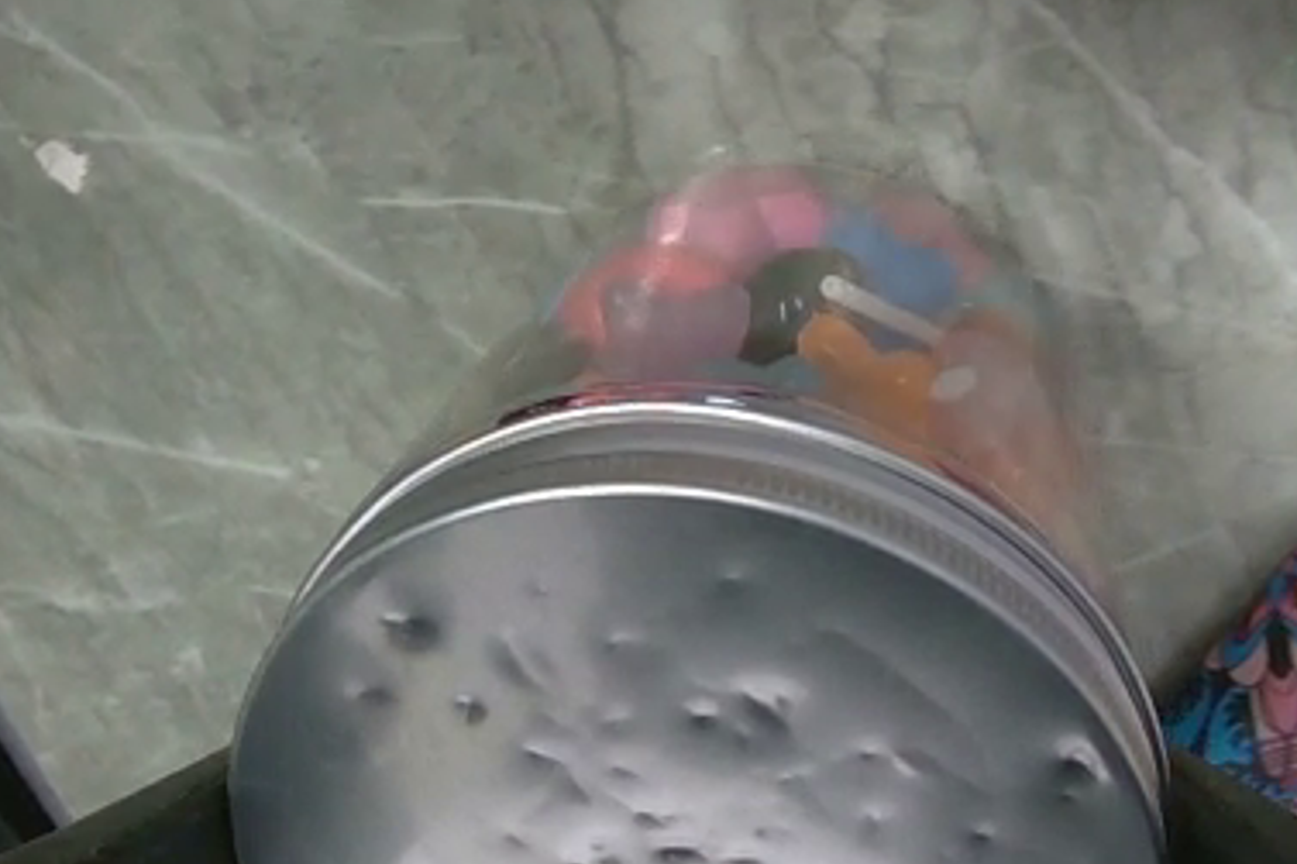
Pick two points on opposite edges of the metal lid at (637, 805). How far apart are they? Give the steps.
Real size ~ 8.1 cm
Opposite edges: (235, 805), (1154, 805)
Size in the image = 1154 - 235 = 919 px
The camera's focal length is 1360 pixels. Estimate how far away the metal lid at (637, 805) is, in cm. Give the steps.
Distance = focal length * real size / size in the image = 1360 * 8.1 / 919 = 12.0 cm
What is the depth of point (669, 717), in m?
0.11
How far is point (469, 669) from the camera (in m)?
0.11
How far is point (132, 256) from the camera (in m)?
0.21
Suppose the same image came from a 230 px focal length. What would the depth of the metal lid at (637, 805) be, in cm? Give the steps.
Distance = focal length * real size / size in the image = 230 * 8.1 / 919 = 2.0 cm
